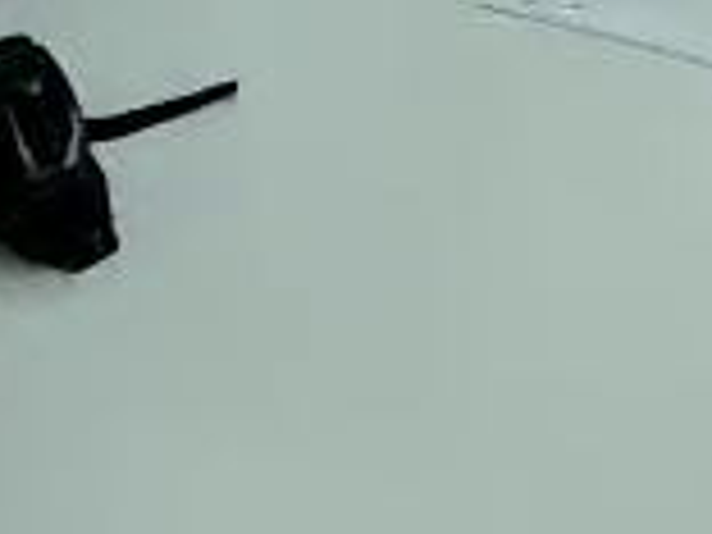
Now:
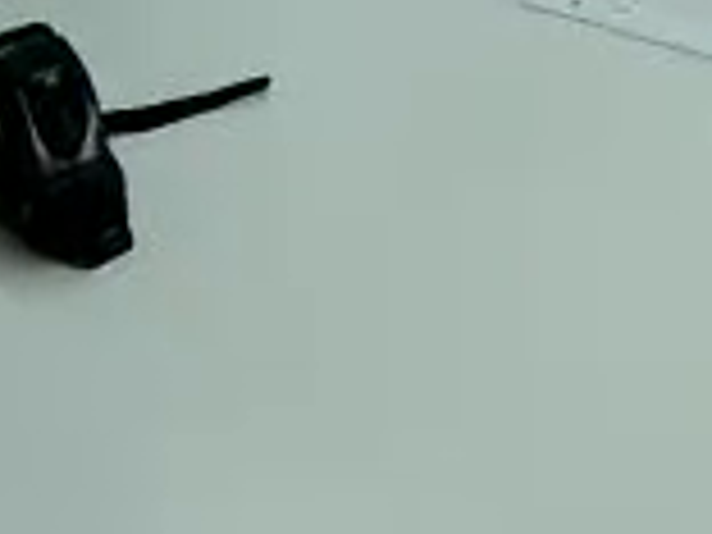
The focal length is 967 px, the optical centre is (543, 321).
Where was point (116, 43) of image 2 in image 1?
[89, 52]
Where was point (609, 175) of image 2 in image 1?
[571, 165]
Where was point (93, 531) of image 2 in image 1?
[104, 517]
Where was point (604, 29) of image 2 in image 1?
[557, 25]
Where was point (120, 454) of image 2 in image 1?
[124, 444]
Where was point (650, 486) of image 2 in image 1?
[629, 451]
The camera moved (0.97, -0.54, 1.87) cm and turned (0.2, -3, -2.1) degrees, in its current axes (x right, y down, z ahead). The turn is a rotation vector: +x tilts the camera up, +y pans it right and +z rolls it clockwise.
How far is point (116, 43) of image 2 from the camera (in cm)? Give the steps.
Match in image 1: (89, 52)
Lens distortion: too large to triangulate
Depth by eye ~ 56.7 cm
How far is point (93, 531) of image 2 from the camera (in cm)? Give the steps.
Match in image 1: (104, 517)
Lens distortion: too large to triangulate
Depth by eye ~ 25.3 cm
